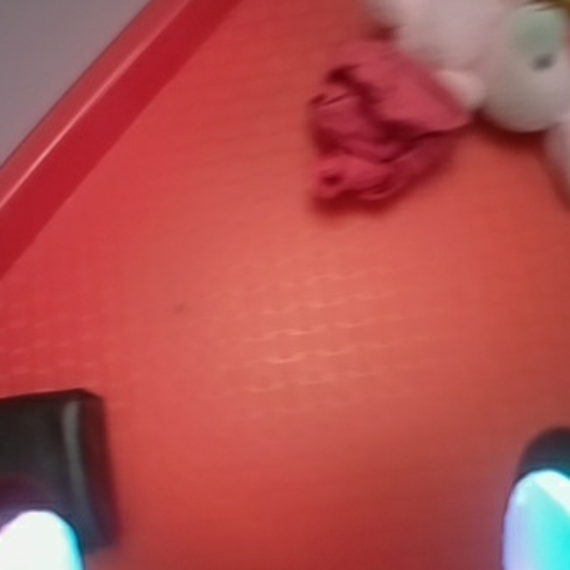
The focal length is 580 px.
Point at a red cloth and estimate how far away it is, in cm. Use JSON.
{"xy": [386, 122], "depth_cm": 16.3}
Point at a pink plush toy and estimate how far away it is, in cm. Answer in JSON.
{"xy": [499, 47], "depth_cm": 17.5}
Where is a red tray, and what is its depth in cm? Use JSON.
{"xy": [328, 384], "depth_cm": 18.4}
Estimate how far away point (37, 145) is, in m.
0.189
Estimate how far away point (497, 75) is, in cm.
17.7
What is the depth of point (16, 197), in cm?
18.6
